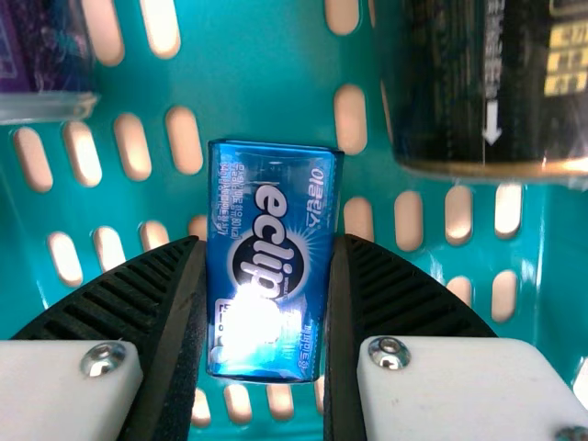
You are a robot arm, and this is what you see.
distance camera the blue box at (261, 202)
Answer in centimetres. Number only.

11

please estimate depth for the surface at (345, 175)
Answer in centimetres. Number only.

12

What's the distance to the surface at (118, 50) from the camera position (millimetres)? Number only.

113

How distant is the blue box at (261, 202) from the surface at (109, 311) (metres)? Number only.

0.05

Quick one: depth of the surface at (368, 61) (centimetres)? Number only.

11

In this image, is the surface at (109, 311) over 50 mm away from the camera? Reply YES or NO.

YES

